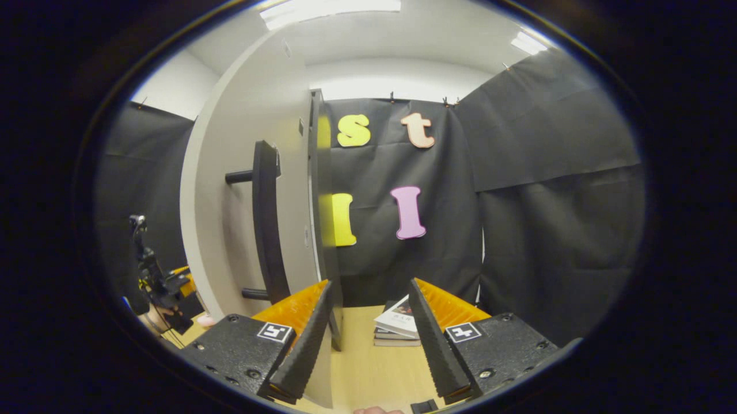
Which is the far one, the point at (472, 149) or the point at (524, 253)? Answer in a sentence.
My answer is the point at (472, 149).
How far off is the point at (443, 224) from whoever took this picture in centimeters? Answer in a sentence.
It's 88.5 centimetres away.
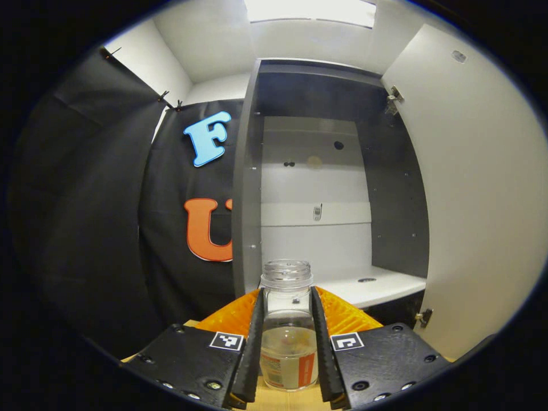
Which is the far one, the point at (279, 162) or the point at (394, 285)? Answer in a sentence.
My answer is the point at (279, 162).
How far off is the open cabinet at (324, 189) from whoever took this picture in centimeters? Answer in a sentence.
It's 52.7 centimetres away.
